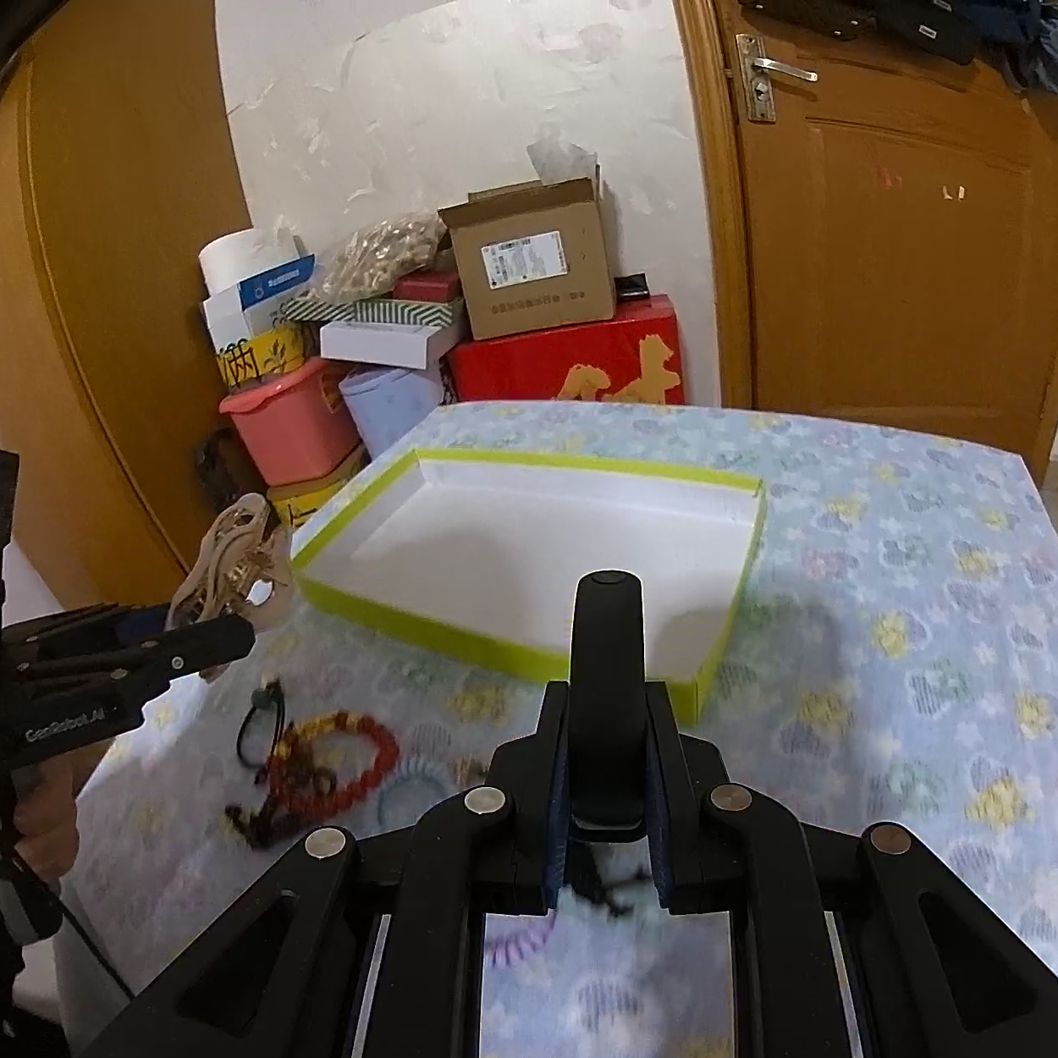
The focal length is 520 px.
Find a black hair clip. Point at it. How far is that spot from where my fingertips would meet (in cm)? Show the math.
Where the fingertips would meet: at (606, 710), depth ≈ 12.9 cm
Black hair clip: at (607, 678), depth ≈ 10.0 cm
Forward = object depth - fingertip depth = 10.0 - 12.9 = -2.9 cm
Right of the fingertips ≈ 0.0 cm
Down from the fingertips ≈ -1.5 cm
Straight-line distance = sqrt(forward^2 + right^2 + down^2) = sqrt((-2.9)^2 + 0.0^2 + (-1.5)^2) = 3.3 cm
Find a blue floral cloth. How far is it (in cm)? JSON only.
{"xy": [944, 678], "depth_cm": 20.9}
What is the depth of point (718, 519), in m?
0.318
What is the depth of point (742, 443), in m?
0.390
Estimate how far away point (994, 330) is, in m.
0.802
